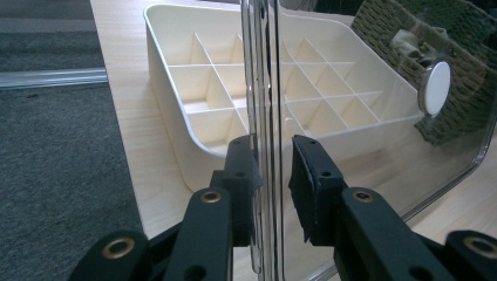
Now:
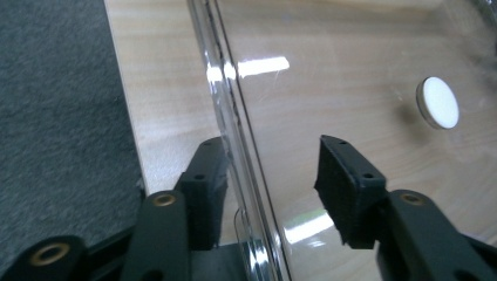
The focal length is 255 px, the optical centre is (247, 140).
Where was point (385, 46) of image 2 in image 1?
hidden
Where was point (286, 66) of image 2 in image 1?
hidden
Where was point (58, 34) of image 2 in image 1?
[73, 149]
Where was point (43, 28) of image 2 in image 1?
[61, 146]
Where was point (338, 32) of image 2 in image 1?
hidden
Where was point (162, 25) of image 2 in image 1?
hidden
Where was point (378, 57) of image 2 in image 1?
hidden
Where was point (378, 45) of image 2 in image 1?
hidden
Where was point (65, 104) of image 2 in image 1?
[77, 216]
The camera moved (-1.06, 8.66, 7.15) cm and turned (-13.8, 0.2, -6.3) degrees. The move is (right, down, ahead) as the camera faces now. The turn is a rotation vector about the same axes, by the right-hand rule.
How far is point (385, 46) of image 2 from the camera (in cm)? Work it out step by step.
Match in image 1: hidden, so can't triangulate
Depth ~ 20.7 cm
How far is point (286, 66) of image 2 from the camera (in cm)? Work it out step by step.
Match in image 1: hidden, so can't triangulate
Depth ~ 15.7 cm
